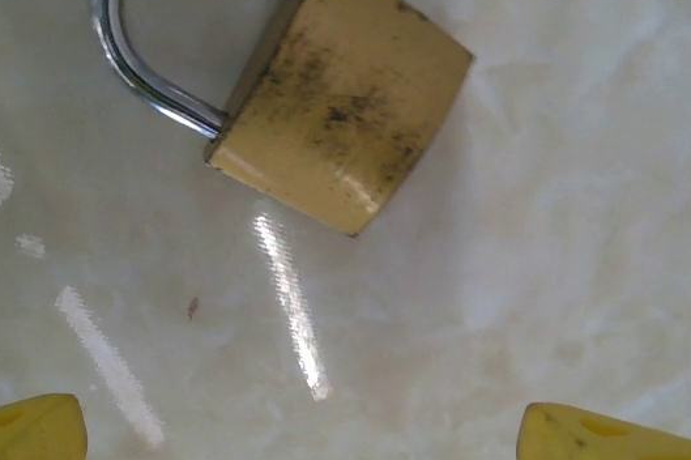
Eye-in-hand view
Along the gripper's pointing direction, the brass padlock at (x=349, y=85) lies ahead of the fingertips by 1.4 in.
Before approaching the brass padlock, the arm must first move 0.4 in right and 2.1 in up.
